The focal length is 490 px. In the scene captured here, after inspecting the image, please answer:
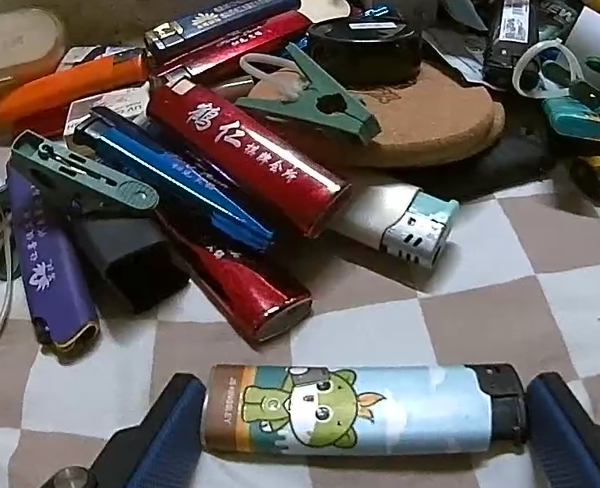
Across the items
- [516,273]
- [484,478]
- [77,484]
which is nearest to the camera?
[77,484]

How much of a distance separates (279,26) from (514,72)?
4.34 inches

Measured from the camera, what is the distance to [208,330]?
0.139m

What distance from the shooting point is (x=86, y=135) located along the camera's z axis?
5.83 inches

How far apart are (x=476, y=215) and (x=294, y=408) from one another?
0.318ft

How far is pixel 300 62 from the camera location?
15.7cm

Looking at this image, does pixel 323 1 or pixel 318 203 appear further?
pixel 323 1

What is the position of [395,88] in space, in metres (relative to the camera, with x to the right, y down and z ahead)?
(0.037, -0.062, 0.183)

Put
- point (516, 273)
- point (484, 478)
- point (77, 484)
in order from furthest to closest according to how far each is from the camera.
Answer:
point (516, 273) → point (484, 478) → point (77, 484)

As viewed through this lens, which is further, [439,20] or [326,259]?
[439,20]

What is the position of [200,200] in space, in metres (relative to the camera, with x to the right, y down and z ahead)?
(-0.031, -0.013, 0.147)

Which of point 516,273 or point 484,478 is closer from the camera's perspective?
point 484,478

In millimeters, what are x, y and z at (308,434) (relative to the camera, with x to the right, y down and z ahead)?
(1, 44, 107)

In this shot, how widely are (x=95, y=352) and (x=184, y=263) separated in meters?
0.040

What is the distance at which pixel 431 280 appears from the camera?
0.480 feet

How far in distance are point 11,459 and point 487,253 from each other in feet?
0.519

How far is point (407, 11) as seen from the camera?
23.0 cm

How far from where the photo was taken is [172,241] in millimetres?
150

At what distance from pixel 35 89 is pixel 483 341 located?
8.74 inches

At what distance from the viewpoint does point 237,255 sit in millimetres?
147

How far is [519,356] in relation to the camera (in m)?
0.125

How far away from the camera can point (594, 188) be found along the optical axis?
16.4 cm

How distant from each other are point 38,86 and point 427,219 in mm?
191
